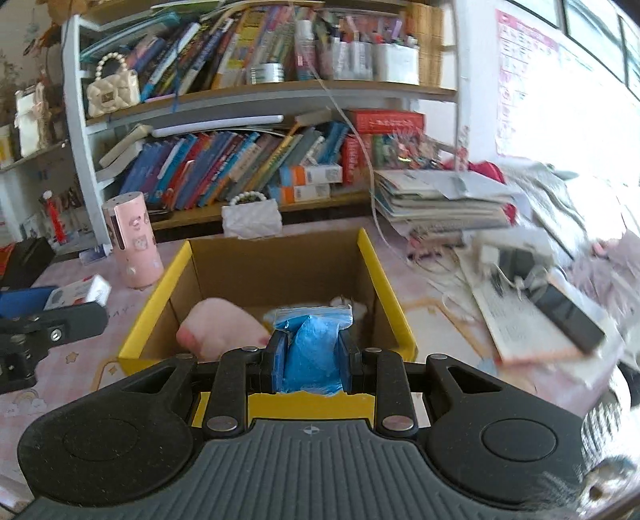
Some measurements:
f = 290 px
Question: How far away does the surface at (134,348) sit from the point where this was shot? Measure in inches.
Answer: about 8.9 inches

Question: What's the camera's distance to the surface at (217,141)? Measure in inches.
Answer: about 25.8 inches

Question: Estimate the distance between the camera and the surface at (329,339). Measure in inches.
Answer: about 4.8 inches

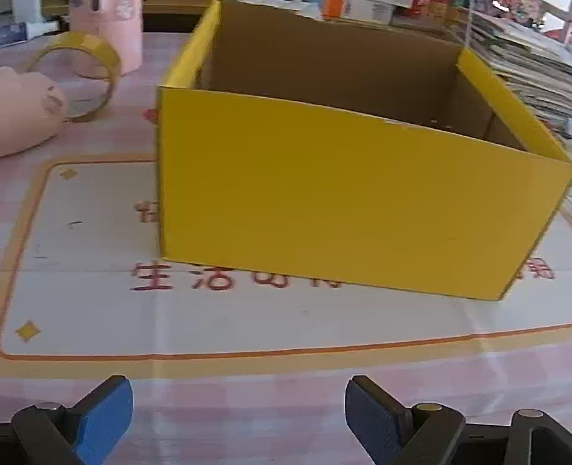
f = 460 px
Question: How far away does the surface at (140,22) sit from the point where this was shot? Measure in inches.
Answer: about 19.1 inches

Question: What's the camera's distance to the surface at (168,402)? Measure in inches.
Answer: about 8.5 inches

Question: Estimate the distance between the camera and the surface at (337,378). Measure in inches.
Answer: about 9.7 inches

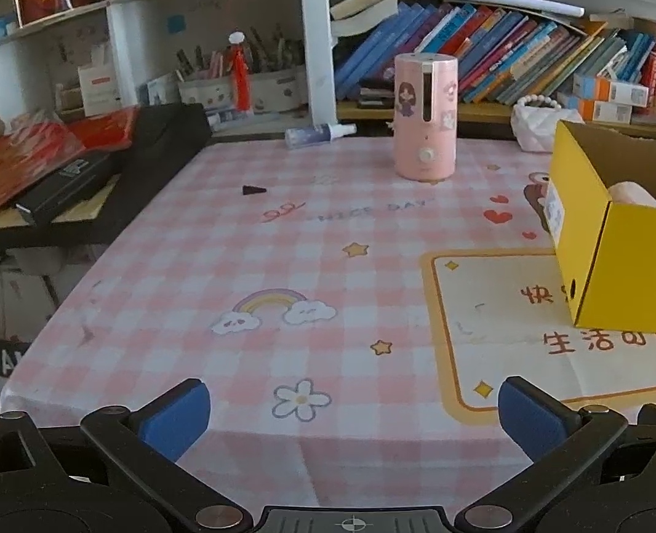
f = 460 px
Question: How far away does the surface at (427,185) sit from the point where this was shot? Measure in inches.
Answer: about 23.1 inches

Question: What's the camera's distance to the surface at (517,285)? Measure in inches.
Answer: about 15.7 inches

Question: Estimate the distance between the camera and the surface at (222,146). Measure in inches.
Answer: about 30.9 inches

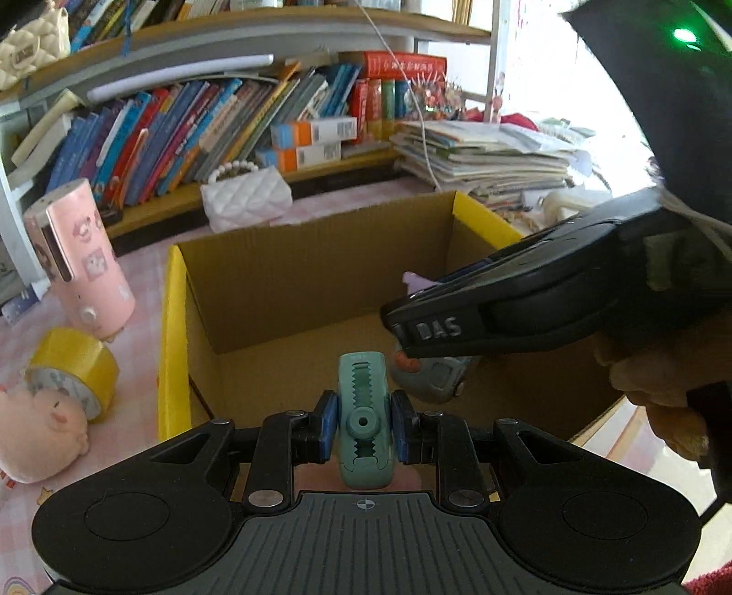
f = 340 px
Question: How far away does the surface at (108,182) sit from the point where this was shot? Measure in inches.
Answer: about 16.2 inches

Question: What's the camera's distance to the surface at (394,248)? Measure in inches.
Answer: about 11.4 inches

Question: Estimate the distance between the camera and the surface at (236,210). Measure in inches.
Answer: about 16.8 inches

